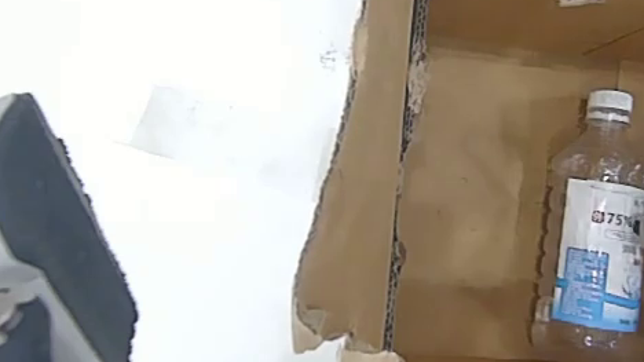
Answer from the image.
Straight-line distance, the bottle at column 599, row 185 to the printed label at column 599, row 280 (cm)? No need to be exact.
Around 6 centimeters, point to point.

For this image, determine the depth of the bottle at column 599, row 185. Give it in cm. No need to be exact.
It's roughly 42 centimeters from the lens.

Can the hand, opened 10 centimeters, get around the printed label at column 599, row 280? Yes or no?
yes

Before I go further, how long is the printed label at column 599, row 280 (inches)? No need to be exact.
I'd put the printed label at column 599, row 280 at 4 inches.

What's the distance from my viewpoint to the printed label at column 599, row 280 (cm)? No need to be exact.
About 41 centimeters.

